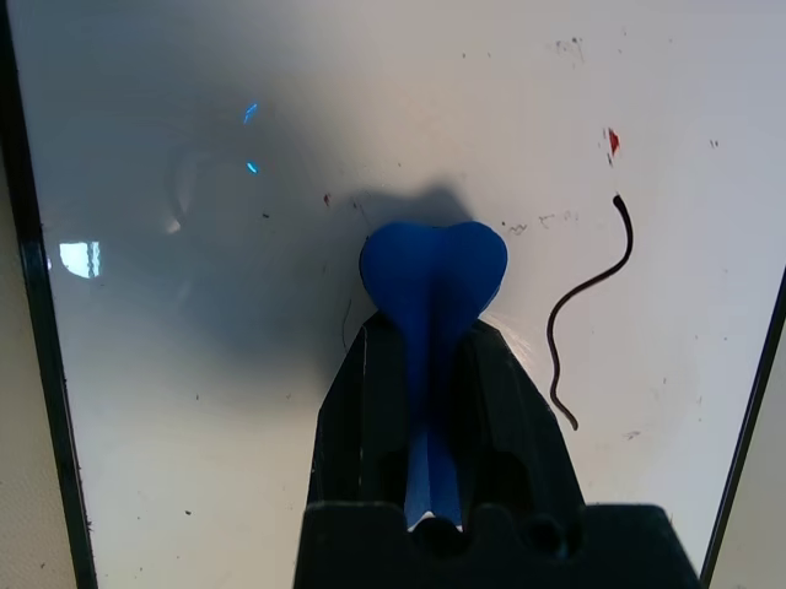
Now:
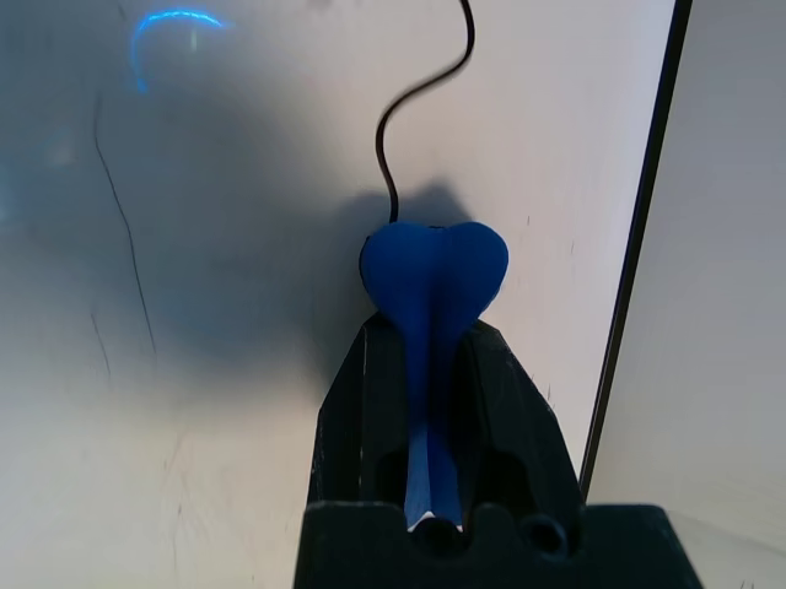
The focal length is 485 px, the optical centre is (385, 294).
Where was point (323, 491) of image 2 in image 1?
on the gripper
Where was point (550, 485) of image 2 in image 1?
on the gripper
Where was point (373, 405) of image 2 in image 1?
on the gripper
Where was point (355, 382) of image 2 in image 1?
on the gripper
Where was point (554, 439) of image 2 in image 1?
on the gripper
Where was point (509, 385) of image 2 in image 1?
on the gripper
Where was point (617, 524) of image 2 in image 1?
on the gripper
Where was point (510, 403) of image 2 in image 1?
on the gripper
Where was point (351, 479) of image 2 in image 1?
on the gripper
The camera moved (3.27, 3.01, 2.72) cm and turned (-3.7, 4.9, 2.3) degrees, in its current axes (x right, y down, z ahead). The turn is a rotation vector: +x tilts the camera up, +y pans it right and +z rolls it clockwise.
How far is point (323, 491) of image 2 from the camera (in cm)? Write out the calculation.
In image 1: it moves with the camera, so can't triangulate
Estimated depth ≈ 7.3 cm
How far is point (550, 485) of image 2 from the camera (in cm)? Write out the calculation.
In image 1: it moves with the camera, so can't triangulate
Estimated depth ≈ 7.2 cm
